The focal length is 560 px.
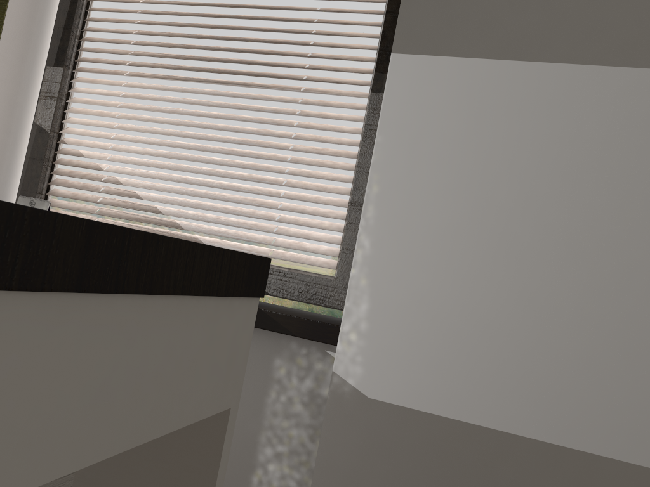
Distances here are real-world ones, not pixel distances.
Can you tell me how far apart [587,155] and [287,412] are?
2.90 feet

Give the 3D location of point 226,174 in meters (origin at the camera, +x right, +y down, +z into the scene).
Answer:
(-0.30, -0.21, 1.69)

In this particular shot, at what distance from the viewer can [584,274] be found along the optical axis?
1.11 metres

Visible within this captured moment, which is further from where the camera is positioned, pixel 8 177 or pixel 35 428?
pixel 8 177

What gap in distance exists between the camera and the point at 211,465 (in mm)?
709

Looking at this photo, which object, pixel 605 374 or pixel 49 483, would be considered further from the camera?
pixel 605 374

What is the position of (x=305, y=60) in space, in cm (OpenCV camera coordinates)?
(-41, -386, 1186)

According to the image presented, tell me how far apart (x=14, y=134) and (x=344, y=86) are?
11.2 m

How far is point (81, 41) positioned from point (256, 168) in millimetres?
805

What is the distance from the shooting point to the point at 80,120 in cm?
187

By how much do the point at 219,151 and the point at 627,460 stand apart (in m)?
1.29

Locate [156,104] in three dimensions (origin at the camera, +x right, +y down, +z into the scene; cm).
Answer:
(-305, -252, 1019)

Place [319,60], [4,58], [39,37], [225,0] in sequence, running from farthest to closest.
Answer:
[319,60] → [225,0] → [39,37] → [4,58]

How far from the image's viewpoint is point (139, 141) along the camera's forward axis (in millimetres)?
1775

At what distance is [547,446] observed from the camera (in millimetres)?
1097

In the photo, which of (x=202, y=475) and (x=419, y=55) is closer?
(x=202, y=475)

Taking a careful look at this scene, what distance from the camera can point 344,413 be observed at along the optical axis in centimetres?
121

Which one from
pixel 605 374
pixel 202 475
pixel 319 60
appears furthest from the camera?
pixel 319 60

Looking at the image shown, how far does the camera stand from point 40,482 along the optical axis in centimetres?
40

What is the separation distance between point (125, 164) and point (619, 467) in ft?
32.6

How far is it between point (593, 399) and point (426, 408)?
0.32 m

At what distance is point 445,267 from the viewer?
118 centimetres

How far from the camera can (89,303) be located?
42cm
